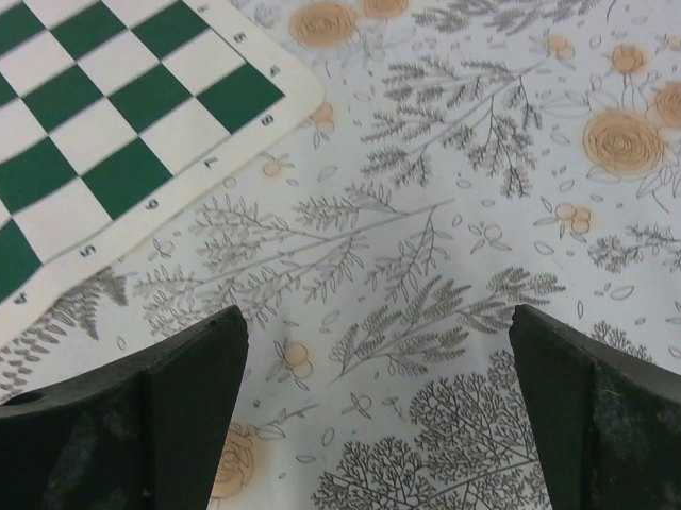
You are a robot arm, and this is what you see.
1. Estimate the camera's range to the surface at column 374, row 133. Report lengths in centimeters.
around 24.1 centimetres
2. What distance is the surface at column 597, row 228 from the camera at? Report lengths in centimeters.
around 20.6 centimetres
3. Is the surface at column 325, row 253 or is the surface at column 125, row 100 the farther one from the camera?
the surface at column 125, row 100
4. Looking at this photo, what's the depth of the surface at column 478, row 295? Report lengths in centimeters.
around 20.2 centimetres
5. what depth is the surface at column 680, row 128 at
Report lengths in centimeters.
around 22.0 centimetres
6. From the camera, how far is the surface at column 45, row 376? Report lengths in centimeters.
around 21.4 centimetres
